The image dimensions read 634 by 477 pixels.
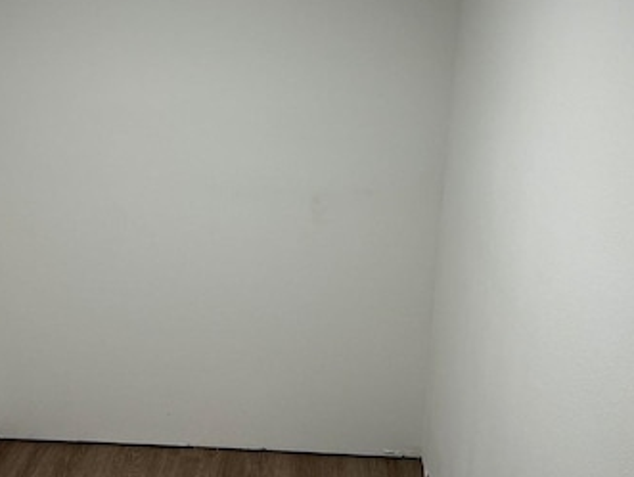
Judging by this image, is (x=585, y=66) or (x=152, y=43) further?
(x=152, y=43)

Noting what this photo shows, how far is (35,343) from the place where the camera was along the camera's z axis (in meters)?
3.48

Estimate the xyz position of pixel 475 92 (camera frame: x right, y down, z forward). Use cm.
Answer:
(53, -48, 277)

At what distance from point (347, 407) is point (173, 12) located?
176 centimetres

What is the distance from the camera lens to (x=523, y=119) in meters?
2.19

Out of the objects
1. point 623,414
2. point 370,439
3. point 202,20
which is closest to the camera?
point 623,414

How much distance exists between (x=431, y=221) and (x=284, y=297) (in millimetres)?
672

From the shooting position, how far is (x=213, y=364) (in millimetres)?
3534

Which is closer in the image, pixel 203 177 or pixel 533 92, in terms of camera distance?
pixel 533 92

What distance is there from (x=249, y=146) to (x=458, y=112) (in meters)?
0.81

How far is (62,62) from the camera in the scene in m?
3.11

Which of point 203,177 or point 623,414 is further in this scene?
point 203,177

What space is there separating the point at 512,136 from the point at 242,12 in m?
1.26

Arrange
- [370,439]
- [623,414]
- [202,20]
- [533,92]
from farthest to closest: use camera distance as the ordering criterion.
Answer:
[370,439] > [202,20] > [533,92] > [623,414]

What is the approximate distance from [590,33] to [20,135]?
2.26 meters

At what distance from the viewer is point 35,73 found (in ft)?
10.2

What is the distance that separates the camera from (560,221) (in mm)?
1867

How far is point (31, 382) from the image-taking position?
354cm

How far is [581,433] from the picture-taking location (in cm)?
170

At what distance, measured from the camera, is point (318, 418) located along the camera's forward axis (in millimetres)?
3614

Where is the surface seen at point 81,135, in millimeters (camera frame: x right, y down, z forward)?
(-906, -399, 3205)

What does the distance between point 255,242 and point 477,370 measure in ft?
3.70

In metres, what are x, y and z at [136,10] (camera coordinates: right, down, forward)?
(-0.67, -0.85, 3.06)
